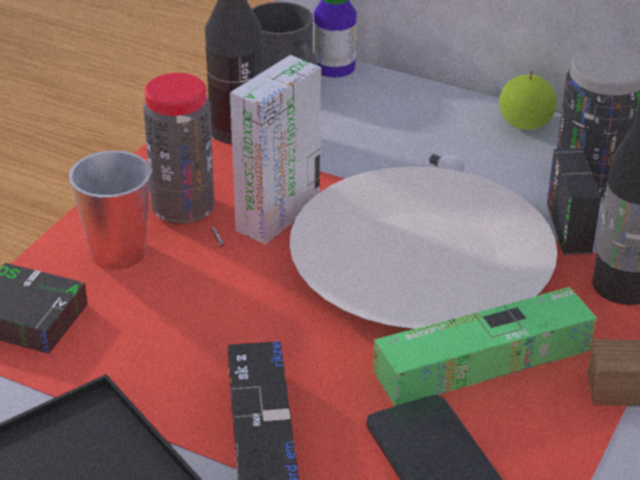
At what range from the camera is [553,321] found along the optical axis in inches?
47.68

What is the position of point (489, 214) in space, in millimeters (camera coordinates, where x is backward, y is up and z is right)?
(-1385, 26, 170)

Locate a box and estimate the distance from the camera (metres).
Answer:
[276,147], 1.310 metres

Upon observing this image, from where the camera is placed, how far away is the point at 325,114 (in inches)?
61.22

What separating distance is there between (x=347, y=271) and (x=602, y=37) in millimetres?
409

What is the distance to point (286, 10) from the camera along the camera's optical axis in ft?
5.229

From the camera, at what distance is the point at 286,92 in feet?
4.224

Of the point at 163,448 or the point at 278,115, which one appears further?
the point at 278,115

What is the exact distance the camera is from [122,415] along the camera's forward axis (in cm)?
116.8

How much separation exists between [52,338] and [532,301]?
0.428m

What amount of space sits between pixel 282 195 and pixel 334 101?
25.8cm

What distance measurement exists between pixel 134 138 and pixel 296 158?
158.1 centimetres

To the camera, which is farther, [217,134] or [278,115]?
[217,134]

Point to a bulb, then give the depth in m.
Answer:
(447, 162), 1.442 m

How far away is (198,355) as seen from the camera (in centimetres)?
123.2

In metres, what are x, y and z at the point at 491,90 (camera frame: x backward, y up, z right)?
(-1.594, 0.172, 0.197)

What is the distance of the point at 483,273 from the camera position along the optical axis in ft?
4.334

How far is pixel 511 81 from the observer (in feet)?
4.964
